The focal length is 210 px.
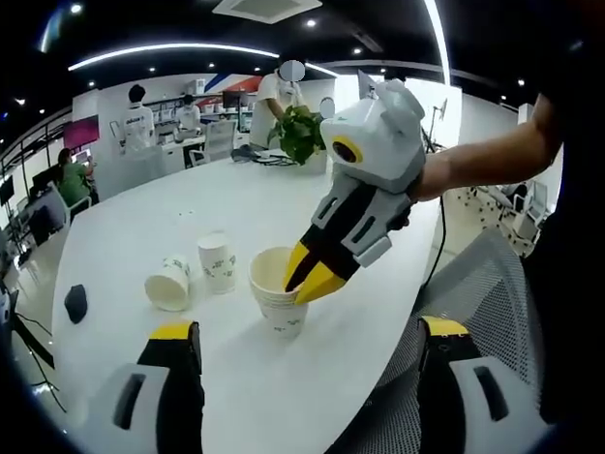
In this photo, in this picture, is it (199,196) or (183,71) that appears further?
(183,71)

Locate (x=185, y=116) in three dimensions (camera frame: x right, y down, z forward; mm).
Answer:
(-2282, -2129, 3073)

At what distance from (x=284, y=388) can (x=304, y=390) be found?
2.4cm

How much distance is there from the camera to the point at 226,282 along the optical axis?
30.2 centimetres

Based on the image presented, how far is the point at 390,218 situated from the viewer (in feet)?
0.497

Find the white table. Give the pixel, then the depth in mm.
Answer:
(138, 208), 574 mm

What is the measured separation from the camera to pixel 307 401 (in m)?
0.168

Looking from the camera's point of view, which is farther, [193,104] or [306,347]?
[193,104]

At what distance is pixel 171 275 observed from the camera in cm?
24.3

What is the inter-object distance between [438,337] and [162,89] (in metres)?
5.872

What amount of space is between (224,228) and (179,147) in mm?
2621

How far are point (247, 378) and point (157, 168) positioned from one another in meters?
1.107

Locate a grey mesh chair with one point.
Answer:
(497, 276)

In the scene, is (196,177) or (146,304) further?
(196,177)

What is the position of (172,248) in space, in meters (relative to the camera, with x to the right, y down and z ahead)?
(-0.295, 0.048, 0.398)

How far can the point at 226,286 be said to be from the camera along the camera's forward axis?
306 millimetres

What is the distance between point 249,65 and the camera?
14.258 ft

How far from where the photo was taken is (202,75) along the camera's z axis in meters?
3.970

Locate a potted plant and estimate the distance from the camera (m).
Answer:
(301, 136), 0.745 m

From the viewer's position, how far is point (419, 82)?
3.865 m
